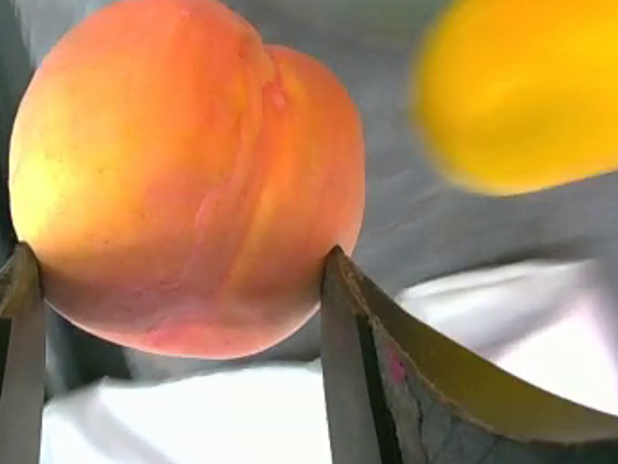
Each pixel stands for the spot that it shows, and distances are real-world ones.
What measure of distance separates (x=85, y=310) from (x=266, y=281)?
36 millimetres

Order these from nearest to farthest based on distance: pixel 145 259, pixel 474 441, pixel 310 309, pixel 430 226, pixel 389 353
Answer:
pixel 474 441 < pixel 389 353 < pixel 145 259 < pixel 310 309 < pixel 430 226

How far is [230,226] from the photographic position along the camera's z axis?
13.3 cm

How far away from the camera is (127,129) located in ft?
0.413

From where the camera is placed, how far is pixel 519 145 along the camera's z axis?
163 millimetres

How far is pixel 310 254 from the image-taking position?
0.145 metres

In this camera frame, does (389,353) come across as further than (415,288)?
No

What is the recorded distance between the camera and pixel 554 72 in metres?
0.153

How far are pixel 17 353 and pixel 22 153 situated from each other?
0.048 meters

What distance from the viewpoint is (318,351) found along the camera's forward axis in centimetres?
32.5

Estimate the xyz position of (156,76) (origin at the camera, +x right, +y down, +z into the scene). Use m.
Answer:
(-0.028, -0.029, 0.129)

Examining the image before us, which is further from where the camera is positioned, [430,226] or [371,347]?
[430,226]

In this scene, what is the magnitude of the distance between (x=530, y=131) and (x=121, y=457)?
0.272 m

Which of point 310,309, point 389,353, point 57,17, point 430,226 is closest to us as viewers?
point 389,353

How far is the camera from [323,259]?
148 millimetres

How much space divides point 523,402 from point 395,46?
0.162 metres

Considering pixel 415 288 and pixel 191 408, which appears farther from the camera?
pixel 191 408

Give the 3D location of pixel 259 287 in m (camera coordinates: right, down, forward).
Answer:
(-0.010, 0.011, 0.141)

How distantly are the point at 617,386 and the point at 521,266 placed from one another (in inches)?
2.40

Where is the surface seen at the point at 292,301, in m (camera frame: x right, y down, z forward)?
(-0.004, 0.014, 0.148)

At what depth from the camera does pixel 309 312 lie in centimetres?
15.5

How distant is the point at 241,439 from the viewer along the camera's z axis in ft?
1.139

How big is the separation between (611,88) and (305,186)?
65 mm
